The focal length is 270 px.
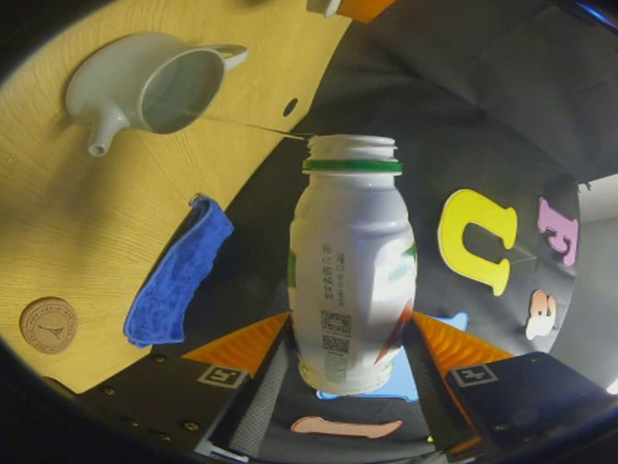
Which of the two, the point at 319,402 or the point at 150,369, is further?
the point at 319,402

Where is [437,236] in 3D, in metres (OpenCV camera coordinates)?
(0.299, 0.011, 0.587)

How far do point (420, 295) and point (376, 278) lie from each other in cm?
50.9

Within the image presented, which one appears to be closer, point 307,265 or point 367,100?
point 307,265

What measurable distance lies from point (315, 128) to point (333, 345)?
0.716 m

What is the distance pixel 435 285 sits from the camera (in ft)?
1.792

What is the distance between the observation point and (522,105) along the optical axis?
0.640m

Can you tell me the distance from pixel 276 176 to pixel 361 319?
0.491 metres

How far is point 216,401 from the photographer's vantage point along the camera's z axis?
0.200 feet

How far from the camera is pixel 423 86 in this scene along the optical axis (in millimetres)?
694

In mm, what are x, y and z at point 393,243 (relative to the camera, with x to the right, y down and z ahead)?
(31, 5, 97)

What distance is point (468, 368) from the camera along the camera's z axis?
7.0 cm

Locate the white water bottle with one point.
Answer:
(352, 263)

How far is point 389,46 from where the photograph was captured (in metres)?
0.697

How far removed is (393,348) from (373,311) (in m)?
0.035

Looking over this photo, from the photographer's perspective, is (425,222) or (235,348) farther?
(425,222)

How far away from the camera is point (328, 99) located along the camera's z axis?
28.38 inches

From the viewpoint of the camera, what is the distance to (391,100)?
0.706m
